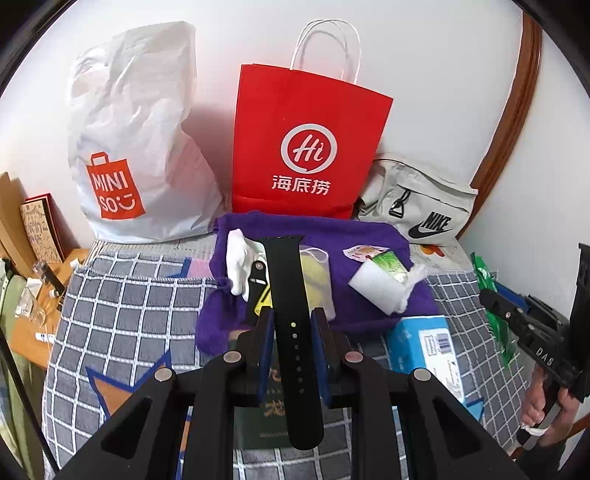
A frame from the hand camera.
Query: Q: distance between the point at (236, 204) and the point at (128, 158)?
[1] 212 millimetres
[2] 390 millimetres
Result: [1] 212 millimetres
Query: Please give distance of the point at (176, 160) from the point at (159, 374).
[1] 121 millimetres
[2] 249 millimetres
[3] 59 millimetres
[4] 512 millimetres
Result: [2] 249 millimetres
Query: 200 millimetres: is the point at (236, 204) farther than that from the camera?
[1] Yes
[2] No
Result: [1] Yes
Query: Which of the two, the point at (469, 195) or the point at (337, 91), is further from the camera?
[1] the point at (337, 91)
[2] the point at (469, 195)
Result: [2] the point at (469, 195)
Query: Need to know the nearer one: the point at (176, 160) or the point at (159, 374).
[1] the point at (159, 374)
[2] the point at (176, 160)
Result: [1] the point at (159, 374)
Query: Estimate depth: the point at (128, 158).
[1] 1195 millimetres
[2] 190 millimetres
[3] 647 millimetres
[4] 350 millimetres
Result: [2] 190 millimetres
